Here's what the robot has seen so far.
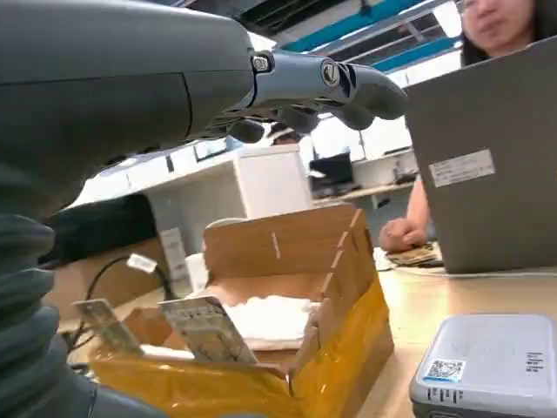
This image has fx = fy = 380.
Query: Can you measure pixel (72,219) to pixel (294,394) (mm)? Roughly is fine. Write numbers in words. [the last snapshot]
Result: nine hundred eleven millimetres
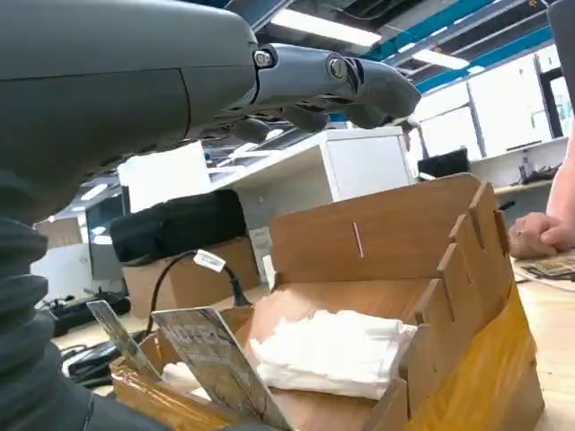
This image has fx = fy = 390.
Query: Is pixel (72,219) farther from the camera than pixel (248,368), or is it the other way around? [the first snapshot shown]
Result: pixel (72,219)
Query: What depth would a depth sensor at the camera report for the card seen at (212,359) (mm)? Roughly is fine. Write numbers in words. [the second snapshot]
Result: one hundred forty-five millimetres
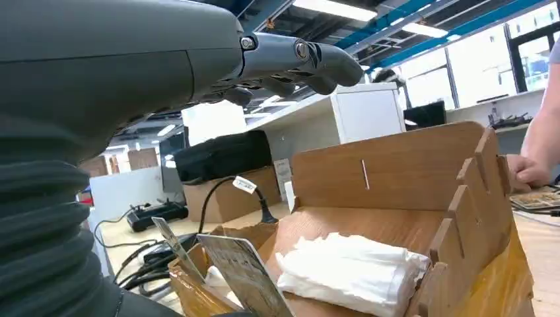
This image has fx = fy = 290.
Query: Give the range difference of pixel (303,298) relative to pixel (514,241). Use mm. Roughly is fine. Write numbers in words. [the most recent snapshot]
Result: thirty-four millimetres
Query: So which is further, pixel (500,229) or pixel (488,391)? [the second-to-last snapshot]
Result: pixel (500,229)
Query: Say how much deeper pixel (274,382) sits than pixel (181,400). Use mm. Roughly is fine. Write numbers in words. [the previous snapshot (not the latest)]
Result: forty-six millimetres
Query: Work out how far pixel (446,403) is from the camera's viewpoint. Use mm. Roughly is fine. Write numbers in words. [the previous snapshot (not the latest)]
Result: one hundred forty-nine millimetres
